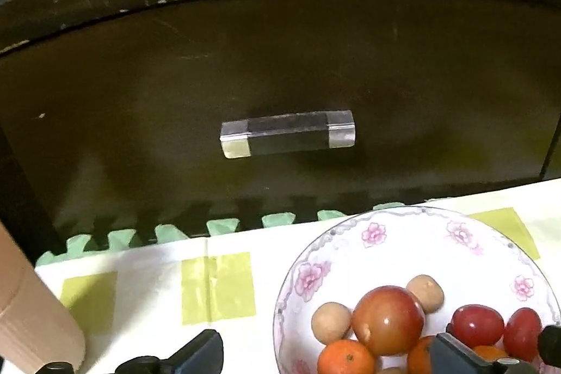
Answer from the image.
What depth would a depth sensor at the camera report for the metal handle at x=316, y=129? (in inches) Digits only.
10.2

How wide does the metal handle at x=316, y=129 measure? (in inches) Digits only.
1.0

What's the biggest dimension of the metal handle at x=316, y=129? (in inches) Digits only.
3.5

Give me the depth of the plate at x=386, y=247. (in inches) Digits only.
11.4

